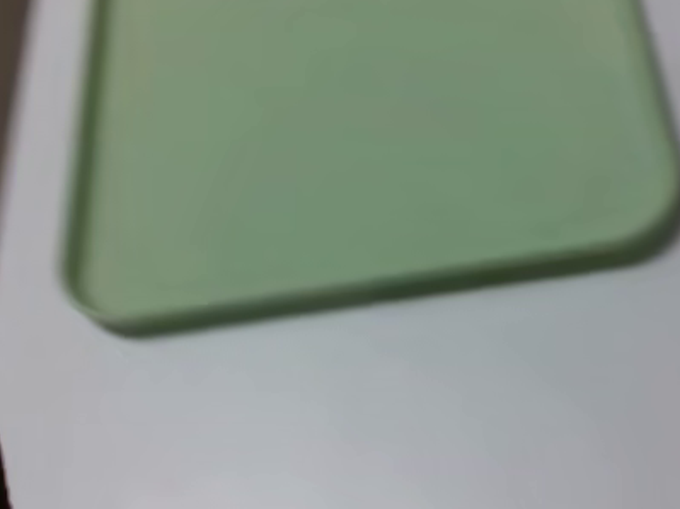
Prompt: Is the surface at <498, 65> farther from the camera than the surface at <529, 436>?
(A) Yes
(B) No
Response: A

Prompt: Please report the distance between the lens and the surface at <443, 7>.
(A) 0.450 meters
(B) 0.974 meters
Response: A

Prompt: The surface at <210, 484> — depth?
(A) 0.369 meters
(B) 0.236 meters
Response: A

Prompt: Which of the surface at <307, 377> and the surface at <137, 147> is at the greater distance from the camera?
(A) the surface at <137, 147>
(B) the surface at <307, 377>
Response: A

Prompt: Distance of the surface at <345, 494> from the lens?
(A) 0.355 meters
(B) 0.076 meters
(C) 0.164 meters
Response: A

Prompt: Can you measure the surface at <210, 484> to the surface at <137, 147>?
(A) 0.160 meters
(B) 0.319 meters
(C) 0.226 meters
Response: A

